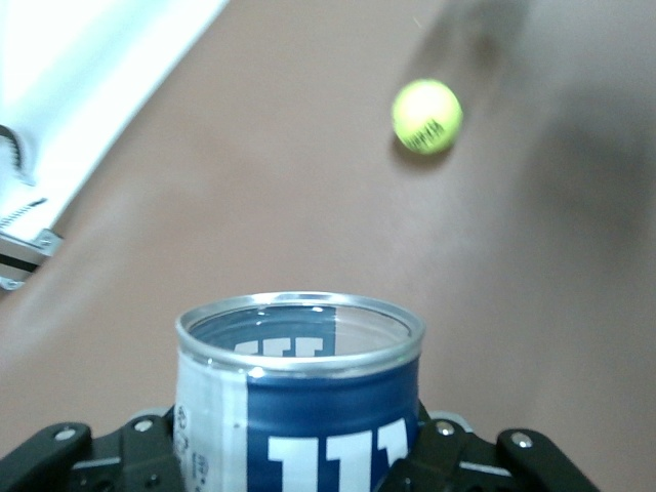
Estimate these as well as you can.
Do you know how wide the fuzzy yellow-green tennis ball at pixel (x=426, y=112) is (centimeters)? 7.3 centimeters.
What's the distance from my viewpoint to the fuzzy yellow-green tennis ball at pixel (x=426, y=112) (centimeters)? 38.8 centimeters.
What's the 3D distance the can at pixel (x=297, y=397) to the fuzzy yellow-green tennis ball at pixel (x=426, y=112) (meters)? 0.360 meters.
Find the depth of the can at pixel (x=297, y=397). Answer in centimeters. 8.6 centimeters.
